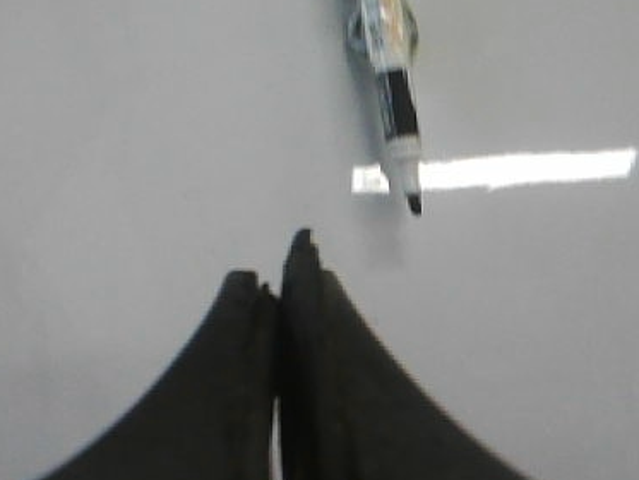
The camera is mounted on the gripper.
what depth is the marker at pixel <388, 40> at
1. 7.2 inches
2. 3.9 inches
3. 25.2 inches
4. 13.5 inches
4

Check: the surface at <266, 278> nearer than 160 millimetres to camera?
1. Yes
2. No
2

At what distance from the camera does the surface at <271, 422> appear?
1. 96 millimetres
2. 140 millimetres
1

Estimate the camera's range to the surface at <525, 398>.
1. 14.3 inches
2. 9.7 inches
1

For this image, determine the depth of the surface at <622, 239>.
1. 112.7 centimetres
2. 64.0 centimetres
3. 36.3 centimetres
3

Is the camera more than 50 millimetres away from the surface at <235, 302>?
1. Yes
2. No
1

